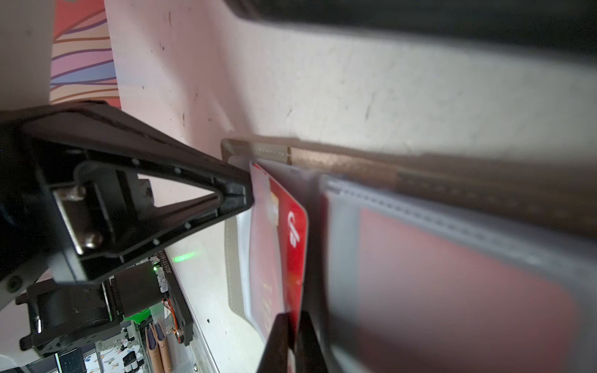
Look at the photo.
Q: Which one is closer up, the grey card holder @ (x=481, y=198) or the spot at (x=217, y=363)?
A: grey card holder @ (x=481, y=198)
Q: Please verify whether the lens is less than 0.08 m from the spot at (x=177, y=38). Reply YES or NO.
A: NO
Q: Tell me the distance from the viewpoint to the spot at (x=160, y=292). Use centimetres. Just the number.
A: 35.8
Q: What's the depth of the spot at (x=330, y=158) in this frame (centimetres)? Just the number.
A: 8.0
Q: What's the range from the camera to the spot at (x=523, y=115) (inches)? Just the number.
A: 1.7
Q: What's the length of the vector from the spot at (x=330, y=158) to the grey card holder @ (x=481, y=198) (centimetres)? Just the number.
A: 4.1
